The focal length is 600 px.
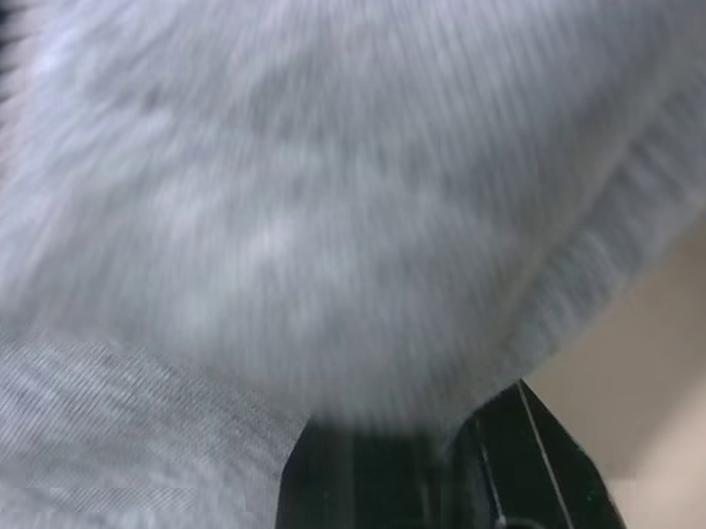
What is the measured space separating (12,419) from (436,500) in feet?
0.190

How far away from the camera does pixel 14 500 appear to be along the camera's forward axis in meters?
0.083

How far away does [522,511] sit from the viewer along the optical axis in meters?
0.059

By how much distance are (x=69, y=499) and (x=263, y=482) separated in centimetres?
2.8

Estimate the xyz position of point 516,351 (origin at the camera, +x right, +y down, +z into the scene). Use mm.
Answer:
(18, 10, 66)

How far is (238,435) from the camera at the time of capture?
0.262ft

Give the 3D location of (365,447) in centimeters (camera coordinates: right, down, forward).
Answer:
(0.1, 2.0, 6.5)

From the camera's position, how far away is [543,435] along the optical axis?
66 mm

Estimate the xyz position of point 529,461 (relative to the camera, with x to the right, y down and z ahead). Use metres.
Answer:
(0.019, 0.021, 0.063)

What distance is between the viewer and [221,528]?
0.081 metres

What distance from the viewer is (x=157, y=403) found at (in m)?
0.080

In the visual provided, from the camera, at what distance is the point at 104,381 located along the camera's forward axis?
0.080 meters

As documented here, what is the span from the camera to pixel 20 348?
0.079 meters

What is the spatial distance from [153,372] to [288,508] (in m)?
0.030

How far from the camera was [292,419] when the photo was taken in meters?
0.069

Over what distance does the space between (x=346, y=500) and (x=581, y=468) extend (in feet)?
0.083
